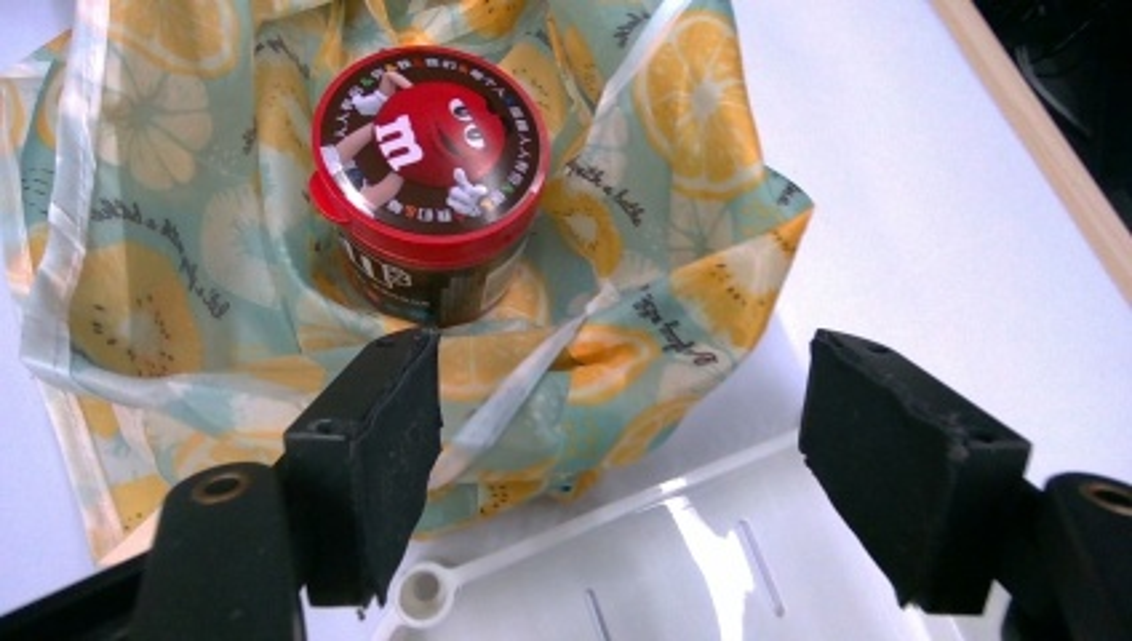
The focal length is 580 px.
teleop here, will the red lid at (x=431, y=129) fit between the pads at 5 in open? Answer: Yes
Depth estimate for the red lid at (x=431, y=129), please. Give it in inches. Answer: 6.2 in
